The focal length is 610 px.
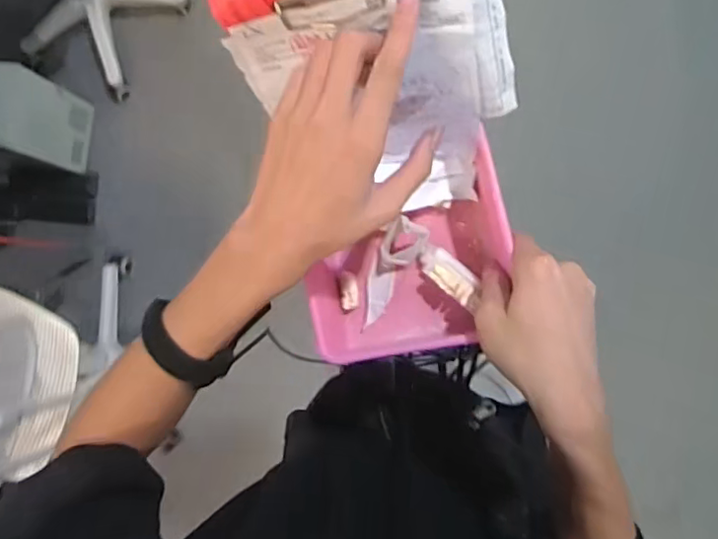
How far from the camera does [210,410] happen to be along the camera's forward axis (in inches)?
66.77

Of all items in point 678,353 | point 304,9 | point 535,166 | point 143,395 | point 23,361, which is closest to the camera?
point 304,9

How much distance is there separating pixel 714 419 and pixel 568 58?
1.225m

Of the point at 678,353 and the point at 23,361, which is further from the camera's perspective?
the point at 678,353

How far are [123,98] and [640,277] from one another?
1.742m

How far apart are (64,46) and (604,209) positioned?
178.9 cm

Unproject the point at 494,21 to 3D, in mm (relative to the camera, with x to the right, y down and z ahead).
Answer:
(88, -161, 394)

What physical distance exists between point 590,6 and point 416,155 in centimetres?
176.9

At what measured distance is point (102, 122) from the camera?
1.789 m

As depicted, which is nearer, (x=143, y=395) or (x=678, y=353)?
(x=143, y=395)

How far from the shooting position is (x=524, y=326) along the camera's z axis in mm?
408

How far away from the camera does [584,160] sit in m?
2.085

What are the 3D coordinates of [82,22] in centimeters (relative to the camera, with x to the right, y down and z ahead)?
(-79.0, -70.6, 173.6)

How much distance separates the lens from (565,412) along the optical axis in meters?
0.393

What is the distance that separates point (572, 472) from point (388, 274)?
8.39 inches

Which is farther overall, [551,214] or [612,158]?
[551,214]

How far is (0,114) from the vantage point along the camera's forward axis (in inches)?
60.50

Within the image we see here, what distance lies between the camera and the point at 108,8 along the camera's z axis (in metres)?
1.697

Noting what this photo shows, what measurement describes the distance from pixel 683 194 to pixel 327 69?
1.833 metres

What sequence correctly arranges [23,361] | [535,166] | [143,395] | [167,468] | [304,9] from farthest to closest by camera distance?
[535,166]
[167,468]
[23,361]
[143,395]
[304,9]

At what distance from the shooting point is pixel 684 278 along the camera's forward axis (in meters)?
1.930

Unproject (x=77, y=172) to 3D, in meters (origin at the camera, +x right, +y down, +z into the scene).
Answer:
(-0.811, -0.280, 1.750)

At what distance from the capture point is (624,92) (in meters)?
1.903
